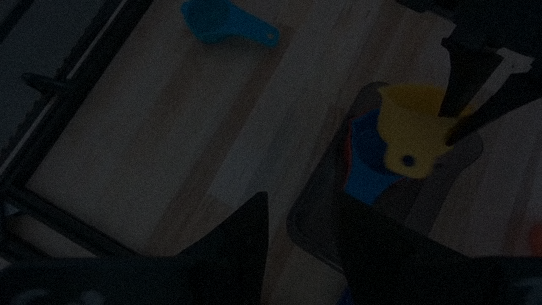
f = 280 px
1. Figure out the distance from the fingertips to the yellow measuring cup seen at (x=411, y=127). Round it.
16 centimeters from the fingertips.
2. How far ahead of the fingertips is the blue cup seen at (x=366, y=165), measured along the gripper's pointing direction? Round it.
18 centimeters more.
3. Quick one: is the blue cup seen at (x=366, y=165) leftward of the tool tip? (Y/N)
N
